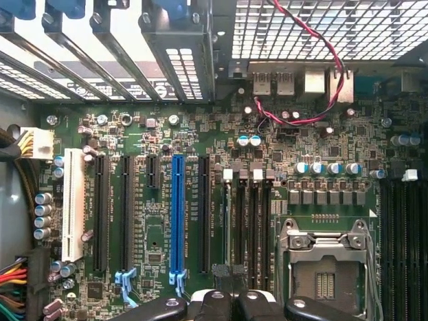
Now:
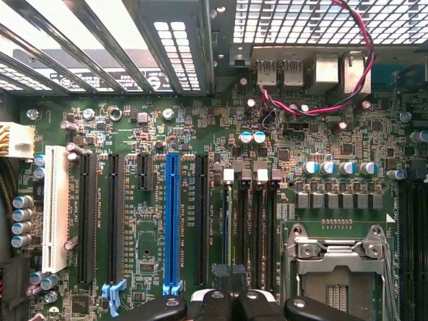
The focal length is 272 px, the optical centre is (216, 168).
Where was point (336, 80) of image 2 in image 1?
[322, 91]
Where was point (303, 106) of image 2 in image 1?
[294, 113]
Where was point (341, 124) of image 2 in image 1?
[327, 129]
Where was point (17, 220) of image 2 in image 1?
[39, 215]
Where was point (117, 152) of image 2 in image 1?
[128, 154]
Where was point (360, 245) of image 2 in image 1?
[345, 237]
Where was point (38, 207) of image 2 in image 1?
[57, 204]
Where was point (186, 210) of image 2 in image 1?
[190, 206]
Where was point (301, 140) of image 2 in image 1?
[293, 143]
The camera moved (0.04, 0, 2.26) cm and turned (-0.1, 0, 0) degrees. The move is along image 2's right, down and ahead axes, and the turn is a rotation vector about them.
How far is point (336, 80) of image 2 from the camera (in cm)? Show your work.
In image 1: (322, 91)
Lens distortion: small
Corrected for the turn = (322, 91) rotated by (0.1, 0, 0) degrees = (322, 90)
Disparity in x = 322 - 336 = -14 px
Pixels from centre = 322 - 216 = 106 px
Depth = (focal length × move right - pixels from centre × move ahead) / disparity = (272 × 0.04 - 106 × 2.26) / (-14) = (10.88 - 239.56) / (-14) = -228.68 / (-14) = 16.3 cm
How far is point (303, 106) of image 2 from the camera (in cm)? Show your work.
In image 1: (294, 113)
Lens distortion: small
Corrected for the turn = (294, 113) rotated by (0.1, 0, 0) degrees = (294, 113)
Disparity in x = 294 - 303 = -9 px, too small to triangulate
Depth ≈ 18.4 cm
